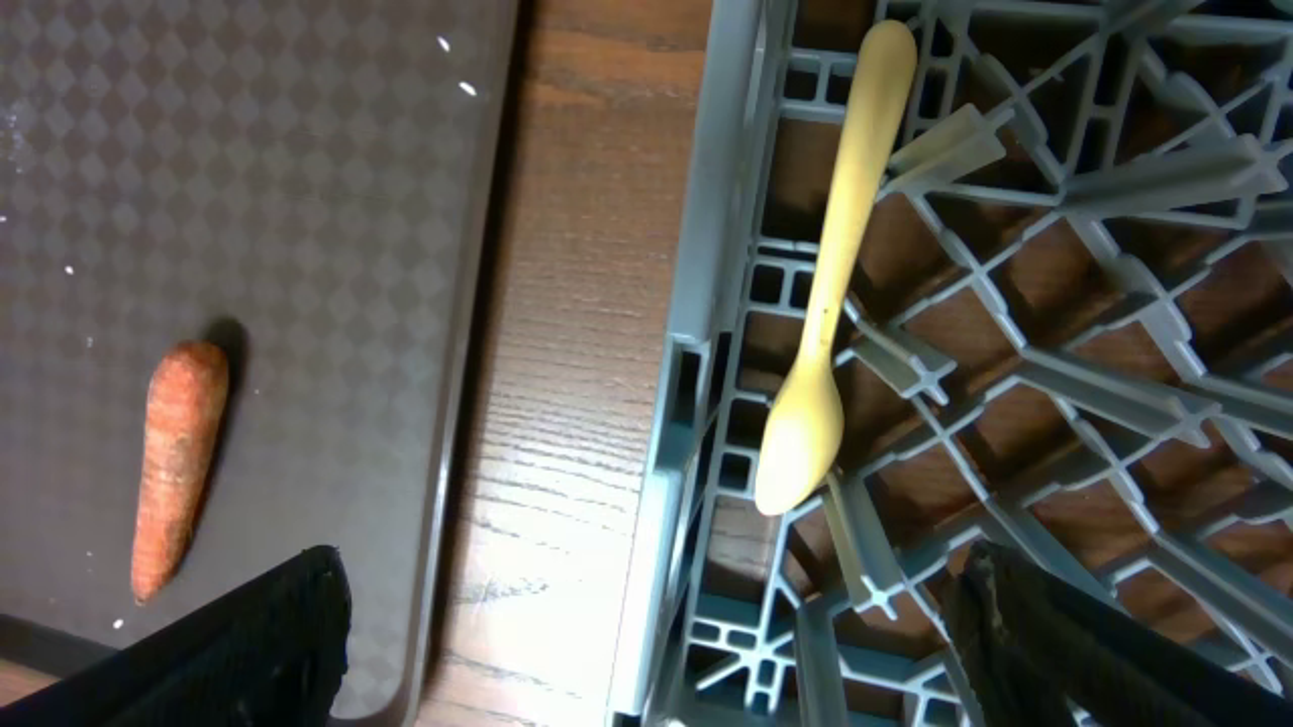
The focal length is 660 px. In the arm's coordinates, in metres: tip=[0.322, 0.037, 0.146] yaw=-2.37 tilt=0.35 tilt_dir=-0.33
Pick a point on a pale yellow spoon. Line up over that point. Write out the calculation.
Pale yellow spoon: pixel (805, 417)
Spot straight below the gripper: (681, 483)
Gap right in the image: about 0.032 m
Gap up in the image: about 0.003 m
Image right, in the arm's axes = (cos(yaw), sin(yaw)) = (cos(-2.37), sin(-2.37)) = (-0.717, -0.697)
Image up, in the arm's axes = (-sin(yaw), cos(yaw)) = (0.697, -0.717)
Move = gap right * image right + gap up * image up = 0.032 * (-0.717, -0.697) + 0.003 * (0.697, -0.717) = (-0.021, -0.024) m
Target = tip + move = (0.322, 0.037) + (-0.021, -0.024) = (0.301, 0.013) m
Length of the move = sqrt((-0.021)^2 + (-0.024)^2) = 0.032 m
Lined up before moving (within 0.02 m)? 0.032 >= 0.02, so no
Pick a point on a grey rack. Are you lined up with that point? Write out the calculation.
Grey rack: pixel (1031, 138)
Spot straight below the gripper: (681, 483)
Gap right in the image: about 0.097 m
Gap up in the image: about 0.090 m
Image right, in the arm's axes = (cos(yaw), sin(yaw)) = (cos(-2.37), sin(-2.37)) = (-0.717, -0.697)
Image up, in the arm's axes = (-sin(yaw), cos(yaw)) = (0.697, -0.717)
Move = gap right * image right + gap up * image up = 0.097 * (-0.717, -0.697) + 0.090 * (0.697, -0.717) = (-0.007, -0.132) m
Target = tip + move = (0.322, 0.037) + (-0.007, -0.132) = (0.315, -0.095) m
Length of the move = sqrt((-0.007)^2 + (-0.132)^2) = 0.132 m
Lined up (within 0.02 m)? 0.132 >= 0.02, so no
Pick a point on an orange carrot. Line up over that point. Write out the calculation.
Orange carrot: pixel (190, 376)
Spot straight below the gripper: (681, 483)
Gap right in the image: about -0.203 m
Gap up in the image: about 0.008 m
Image right, in the arm's axes = (cos(yaw), sin(yaw)) = (cos(-2.37), sin(-2.37)) = (-0.717, -0.697)
Image up, in the arm's axes = (-sin(yaw), cos(yaw)) = (0.697, -0.717)
Move = gap right * image right + gap up * image up = -0.203 * (-0.717, -0.697) + 0.008 * (0.697, -0.717) = (0.151, 0.136) m
Target = tip + move = (0.322, 0.037) + (0.151, 0.136) = (0.473, 0.173) m
Length of the move = sqrt(0.151^2 + 0.136^2) = 0.203 m
Lined up before moving (within 0.02 m)? 0.203 >= 0.02, so no
